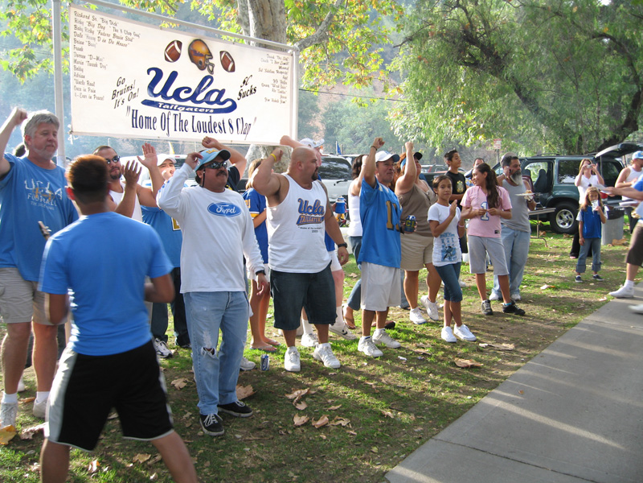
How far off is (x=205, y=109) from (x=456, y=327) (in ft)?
11.5

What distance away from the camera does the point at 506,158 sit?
809 cm

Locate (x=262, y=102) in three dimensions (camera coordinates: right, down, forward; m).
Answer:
(-0.61, -1.43, 5.67)

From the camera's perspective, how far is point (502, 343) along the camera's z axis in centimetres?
596

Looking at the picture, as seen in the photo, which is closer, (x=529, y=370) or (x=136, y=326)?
(x=136, y=326)

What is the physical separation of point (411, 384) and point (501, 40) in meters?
17.3

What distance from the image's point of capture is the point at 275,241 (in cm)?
489

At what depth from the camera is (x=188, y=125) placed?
5105mm

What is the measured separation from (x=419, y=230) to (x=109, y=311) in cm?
464

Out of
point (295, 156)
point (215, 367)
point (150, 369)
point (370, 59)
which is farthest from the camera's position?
point (370, 59)

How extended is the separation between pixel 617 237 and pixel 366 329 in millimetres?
10288

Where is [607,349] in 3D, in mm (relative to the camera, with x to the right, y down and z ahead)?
(2948, 1115, 5688)

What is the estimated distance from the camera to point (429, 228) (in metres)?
6.68

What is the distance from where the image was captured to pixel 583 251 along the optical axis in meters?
9.20

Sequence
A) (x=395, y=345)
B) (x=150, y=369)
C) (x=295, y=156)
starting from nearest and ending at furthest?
(x=150, y=369) → (x=295, y=156) → (x=395, y=345)

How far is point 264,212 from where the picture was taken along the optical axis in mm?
5664

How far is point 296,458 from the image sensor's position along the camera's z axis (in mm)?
3547

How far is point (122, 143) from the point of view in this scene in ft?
243

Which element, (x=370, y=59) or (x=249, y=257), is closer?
(x=249, y=257)

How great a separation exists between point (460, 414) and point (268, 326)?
10.4 ft

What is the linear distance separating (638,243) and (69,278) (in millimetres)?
7003

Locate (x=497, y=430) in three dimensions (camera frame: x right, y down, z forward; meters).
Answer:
(1.25, 1.34, 3.92)

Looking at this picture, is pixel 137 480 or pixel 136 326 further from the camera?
pixel 137 480
